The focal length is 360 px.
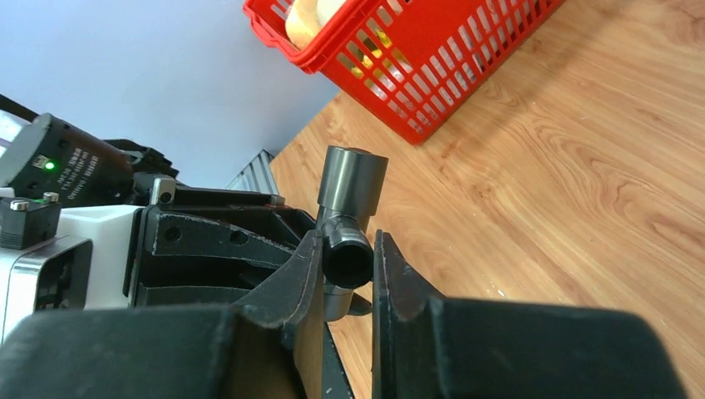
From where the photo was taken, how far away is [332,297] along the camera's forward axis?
17.0cm

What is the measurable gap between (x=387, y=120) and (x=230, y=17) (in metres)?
0.373

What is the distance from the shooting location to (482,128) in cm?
47.8

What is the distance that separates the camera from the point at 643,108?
1.198 ft

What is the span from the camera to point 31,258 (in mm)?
137

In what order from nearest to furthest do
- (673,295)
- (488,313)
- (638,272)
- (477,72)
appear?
1. (488,313)
2. (673,295)
3. (638,272)
4. (477,72)

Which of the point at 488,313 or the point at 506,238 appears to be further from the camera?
the point at 506,238

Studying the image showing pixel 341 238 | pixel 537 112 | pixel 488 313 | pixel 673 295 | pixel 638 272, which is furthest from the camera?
pixel 537 112

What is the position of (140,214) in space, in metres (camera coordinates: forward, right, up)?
(0.182, -0.107, -0.009)

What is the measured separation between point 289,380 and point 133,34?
2.303 ft

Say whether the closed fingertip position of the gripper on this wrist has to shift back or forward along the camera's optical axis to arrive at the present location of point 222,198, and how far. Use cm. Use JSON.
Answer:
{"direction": "forward", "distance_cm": 7.1}

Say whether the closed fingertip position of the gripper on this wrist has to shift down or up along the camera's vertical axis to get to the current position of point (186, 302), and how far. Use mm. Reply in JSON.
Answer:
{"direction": "down", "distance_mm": 37}

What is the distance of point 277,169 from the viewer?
755 millimetres

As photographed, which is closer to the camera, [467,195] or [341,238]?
[341,238]

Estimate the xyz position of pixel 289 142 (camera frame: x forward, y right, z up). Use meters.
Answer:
(0.841, -0.139, 0.129)

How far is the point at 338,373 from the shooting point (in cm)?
44.7

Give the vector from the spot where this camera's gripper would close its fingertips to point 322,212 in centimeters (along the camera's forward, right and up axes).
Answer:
(1.7, -0.6, 1.1)

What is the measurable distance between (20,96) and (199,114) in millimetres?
277

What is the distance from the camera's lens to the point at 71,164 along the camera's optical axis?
0.206 m

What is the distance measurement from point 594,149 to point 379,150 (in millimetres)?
299

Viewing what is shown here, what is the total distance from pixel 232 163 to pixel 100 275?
2.213 ft

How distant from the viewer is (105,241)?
0.170 meters

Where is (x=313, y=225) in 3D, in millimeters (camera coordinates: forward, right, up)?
(238, -23, -19)

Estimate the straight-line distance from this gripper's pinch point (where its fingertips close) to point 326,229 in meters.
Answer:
0.007

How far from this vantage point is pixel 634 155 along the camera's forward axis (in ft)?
1.150

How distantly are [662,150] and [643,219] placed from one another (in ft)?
0.241

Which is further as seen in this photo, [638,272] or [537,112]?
[537,112]
